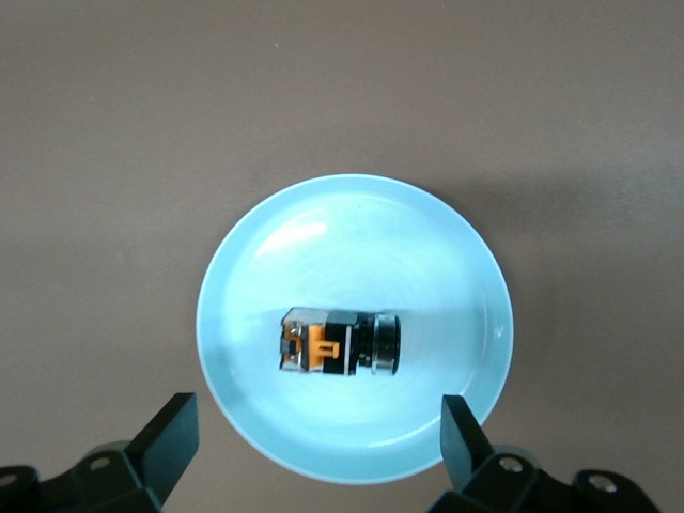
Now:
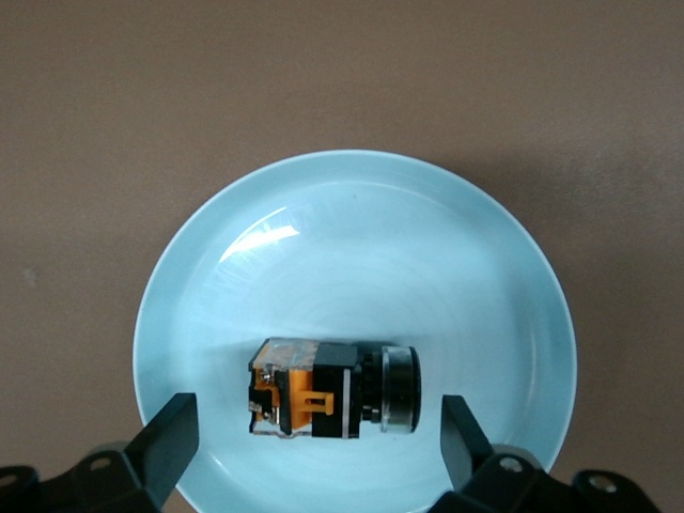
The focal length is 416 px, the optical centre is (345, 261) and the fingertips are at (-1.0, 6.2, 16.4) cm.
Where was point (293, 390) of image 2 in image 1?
[311, 340]
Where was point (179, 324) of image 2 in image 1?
[229, 295]
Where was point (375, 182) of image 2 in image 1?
[374, 196]
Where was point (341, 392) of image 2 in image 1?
[344, 342]
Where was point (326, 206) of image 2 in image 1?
[338, 213]
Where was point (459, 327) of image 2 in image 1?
[432, 304]
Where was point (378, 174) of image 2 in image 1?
[377, 191]
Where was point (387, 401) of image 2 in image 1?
[376, 351]
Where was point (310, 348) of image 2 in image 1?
[323, 314]
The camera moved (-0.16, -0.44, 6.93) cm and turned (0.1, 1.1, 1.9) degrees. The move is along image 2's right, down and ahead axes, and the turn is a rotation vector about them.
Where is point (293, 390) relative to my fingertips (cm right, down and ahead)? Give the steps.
Match in image 1: (311, 340)
Lens distortion: small
With the camera's turn undone = (311, 340) rotated by (-0.1, -1.1, -1.9) degrees = (306, 342)
Parallax in y = 342 - 390 = -48 px
Pixels from centre = 342 - 261 = 81 px
Depth = (focal length * move down - pixels from centre * move ahead) / parallax = (416 * (-0.44) - 81 * 6.93) / (-48) = (-183.04 - 561.33) / (-48) = -744.37 / (-48) = 15.5 cm
Right of the camera = (x - centre x) * depth / focal length = (293 - 345) * 15.5 / 416 = -1.9 cm
Down from the camera = (y - centre y) * depth / focal length = (390 - 261) * 15.5 / 416 = 4.8 cm
Offset = (right, down, depth) - fingertips = (-1.9, 4.8, 15.5) - (-1.0, 6.2, 16.4) = (-0.9, -1.4, -0.9) cm
Between the fingers? maybe
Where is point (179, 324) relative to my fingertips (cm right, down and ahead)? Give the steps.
Match in image 1: (229, 295)
Lens distortion: small
With the camera's turn undone = (229, 295) rotated by (-0.1, -1.1, -1.9) degrees = (222, 300)
Parallax in x = 222 - 179 = 43 px
Pixels from centre = 222 - 345 = -123 px
Depth = (focal length * move right - pixels from centre * move ahead) / parallax = (416 * (-0.16) - (-123) * 6.93) / 43 = (-66.56 - (-852.39)) / 43 = 785.83 / 43 = 18.3 cm
Right of the camera = (x - centre x) * depth / focal length = (179 - 345) * 18.3 / 416 = -7.3 cm
Down from the camera = (y - centre y) * depth / focal length = (324 - 261) * 18.3 / 416 = 2.8 cm
Offset = (right, down, depth) - fingertips = (-7.3, 2.8, 18.3) - (-1.0, 6.2, 16.4) = (-6.3, -3.4, 1.9) cm
Between the fingers? no
